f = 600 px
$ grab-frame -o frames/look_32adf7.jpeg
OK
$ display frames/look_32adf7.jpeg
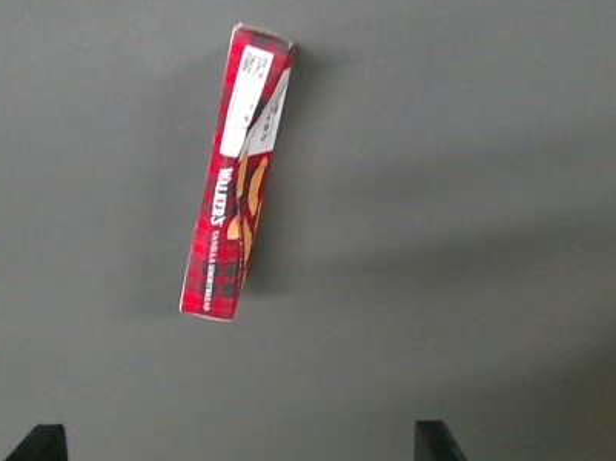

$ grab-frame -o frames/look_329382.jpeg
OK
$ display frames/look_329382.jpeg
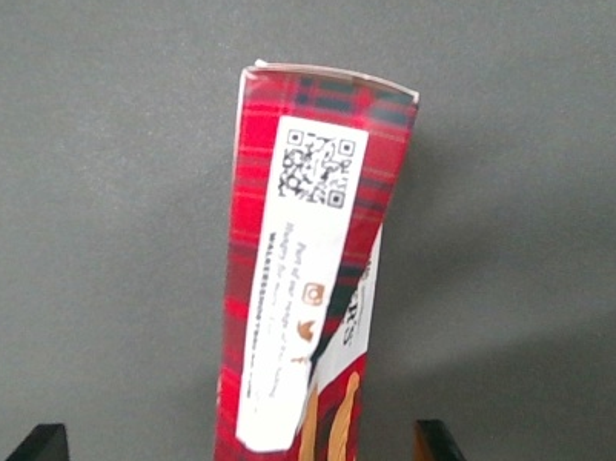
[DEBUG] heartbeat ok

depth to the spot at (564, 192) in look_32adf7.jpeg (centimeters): 52.2
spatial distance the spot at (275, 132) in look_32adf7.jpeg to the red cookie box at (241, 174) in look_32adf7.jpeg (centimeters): 7.3
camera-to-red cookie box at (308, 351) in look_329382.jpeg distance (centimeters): 13.0
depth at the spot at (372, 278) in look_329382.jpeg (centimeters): 22.8
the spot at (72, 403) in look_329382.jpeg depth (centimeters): 25.1
